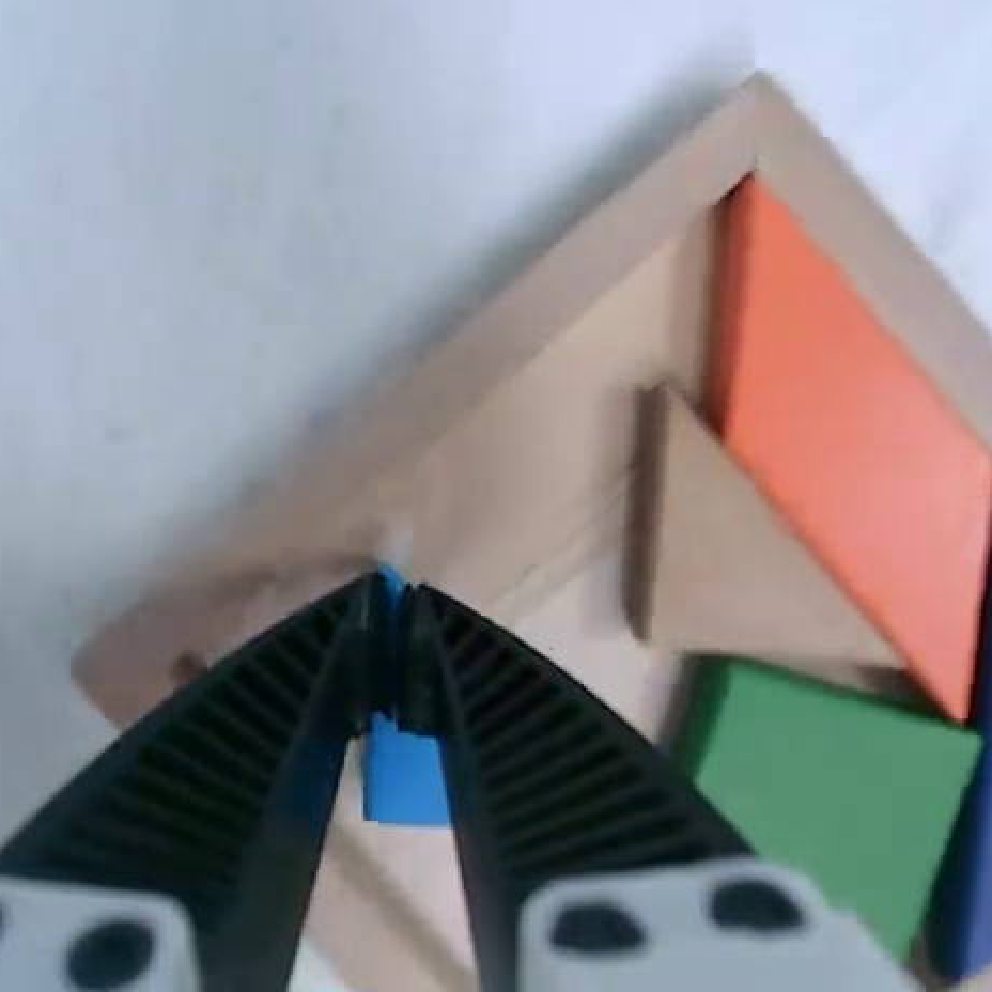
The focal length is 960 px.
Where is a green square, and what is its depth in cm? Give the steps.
Pixel: (830, 779)
Edge pixels: (675, 751), (945, 844)
Apparent size = √((945 - 675)² + (844 - 751)²) = 286 px
Actual size ≈ 3.6 cm
Depth = focal length · actual size / apparent size = 960 · 3.6 / 286 = 12.1 cm
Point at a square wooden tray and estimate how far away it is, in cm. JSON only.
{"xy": [533, 319], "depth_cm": 12.3}
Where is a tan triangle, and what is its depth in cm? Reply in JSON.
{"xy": [723, 556], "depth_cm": 12.3}
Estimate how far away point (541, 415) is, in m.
0.127
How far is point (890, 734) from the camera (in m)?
0.124
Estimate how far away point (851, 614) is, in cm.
12.4
